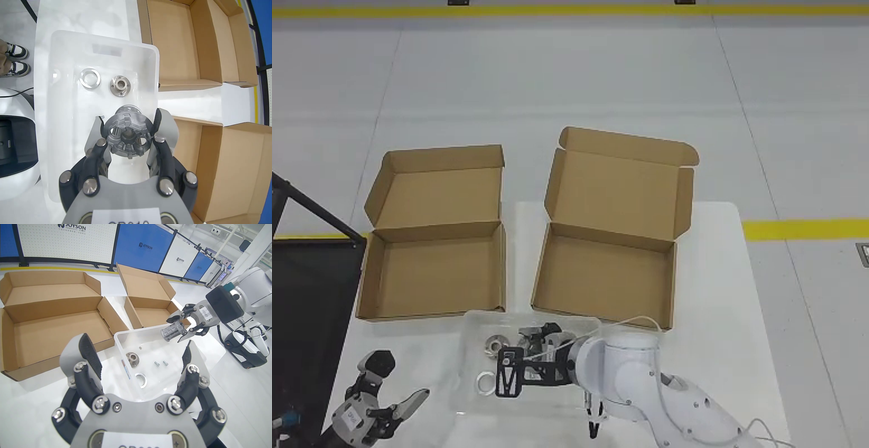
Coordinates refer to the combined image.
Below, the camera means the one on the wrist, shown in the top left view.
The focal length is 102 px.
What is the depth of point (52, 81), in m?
0.179
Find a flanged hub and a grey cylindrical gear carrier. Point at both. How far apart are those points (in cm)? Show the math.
Flanged hub: at (120, 84), depth ~ 28.2 cm
Grey cylindrical gear carrier: at (128, 135), depth ~ 11.6 cm
Difference across the image ~ 10.5 cm
Depth difference = 28.2 - 11.6 = 16.6 cm
Straight-line distance = sqrt(difference across the image**2 + depth difference**2) = sqrt(10.5**2 + 16.6**2) = 19.6 cm
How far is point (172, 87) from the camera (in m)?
0.260
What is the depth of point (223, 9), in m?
0.352
